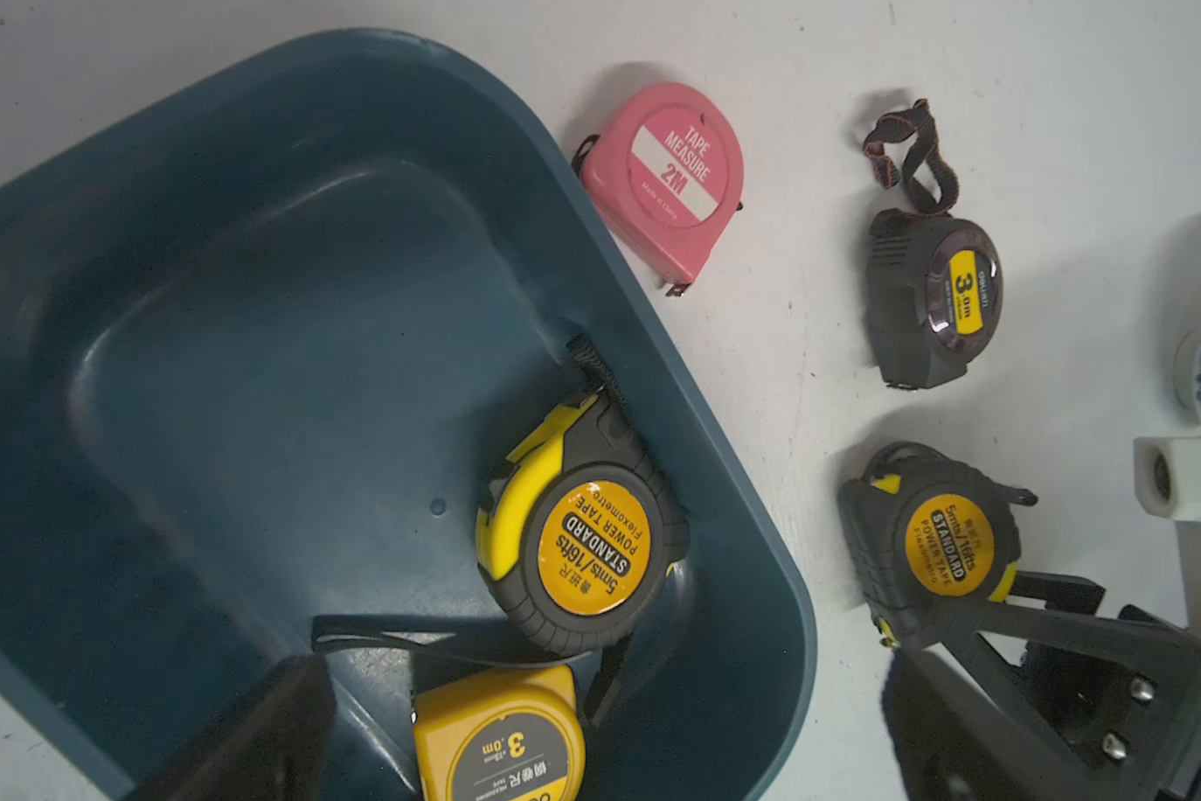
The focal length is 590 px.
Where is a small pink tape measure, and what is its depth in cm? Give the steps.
Location: (661, 169)
Endpoints: (617, 115), (721, 233)
Size in pixels = √((721 − 617)² + (233 − 115)²) = 157 px
Real size ≈ 6.1 cm
Depth = focal length × real size ÷ size in pixels = 590 × 6.1 ÷ 157 = 22.9 cm
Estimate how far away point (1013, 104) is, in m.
0.33
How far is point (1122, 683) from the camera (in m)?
0.20
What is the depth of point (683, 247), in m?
0.23
